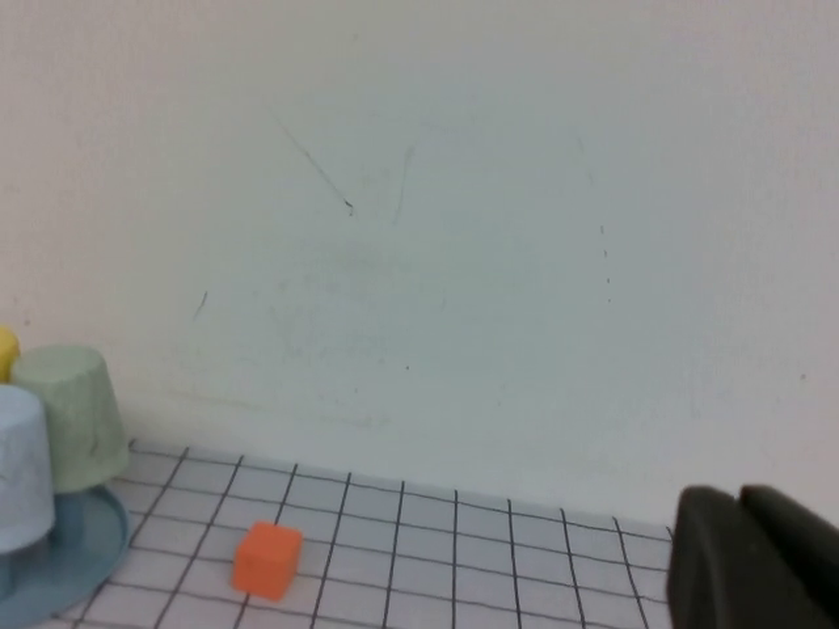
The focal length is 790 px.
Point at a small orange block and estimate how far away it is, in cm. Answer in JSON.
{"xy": [269, 549], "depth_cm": 51.9}
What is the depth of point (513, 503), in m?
0.673
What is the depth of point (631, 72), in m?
0.528
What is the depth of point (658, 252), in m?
0.578
